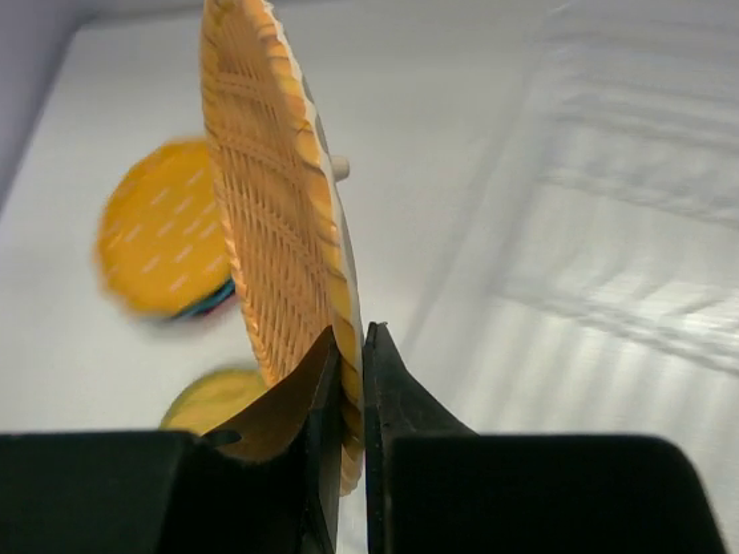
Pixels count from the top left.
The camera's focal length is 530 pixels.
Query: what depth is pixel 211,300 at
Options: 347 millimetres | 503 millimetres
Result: 503 millimetres
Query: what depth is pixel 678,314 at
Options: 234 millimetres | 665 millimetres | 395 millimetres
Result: 395 millimetres
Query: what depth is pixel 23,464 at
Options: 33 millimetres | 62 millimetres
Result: 33 millimetres
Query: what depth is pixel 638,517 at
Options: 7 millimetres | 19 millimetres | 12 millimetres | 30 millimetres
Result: 30 millimetres
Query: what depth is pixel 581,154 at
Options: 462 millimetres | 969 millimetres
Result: 462 millimetres
